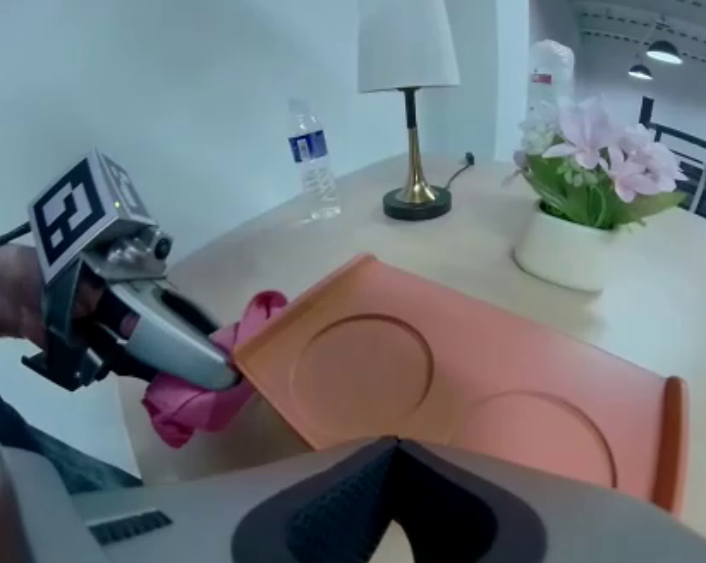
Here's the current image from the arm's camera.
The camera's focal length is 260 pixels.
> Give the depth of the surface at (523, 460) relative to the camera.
90 mm or so.
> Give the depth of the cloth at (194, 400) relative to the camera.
151 mm or so.
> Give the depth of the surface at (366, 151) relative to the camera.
838 mm or so.
